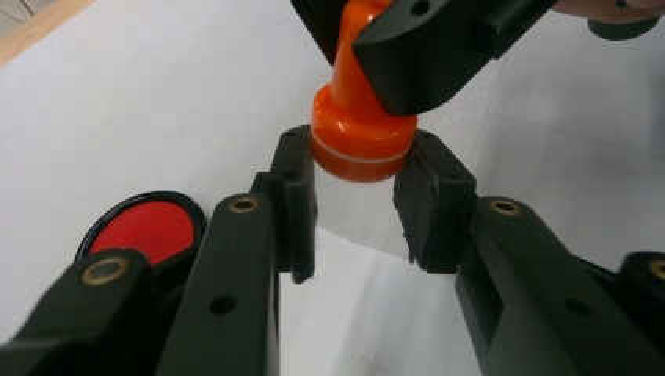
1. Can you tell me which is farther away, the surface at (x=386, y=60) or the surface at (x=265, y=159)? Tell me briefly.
My answer is the surface at (x=265, y=159).
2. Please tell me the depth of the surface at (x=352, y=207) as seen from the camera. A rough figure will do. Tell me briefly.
I'd estimate 0.18 metres.
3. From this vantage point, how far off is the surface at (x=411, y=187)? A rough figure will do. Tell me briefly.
About 0.08 metres from the camera.
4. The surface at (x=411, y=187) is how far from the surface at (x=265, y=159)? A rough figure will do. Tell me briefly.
approx 0.14 metres
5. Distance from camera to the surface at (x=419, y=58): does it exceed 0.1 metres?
no
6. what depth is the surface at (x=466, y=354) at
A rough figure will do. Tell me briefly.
0.14 metres, roughly.
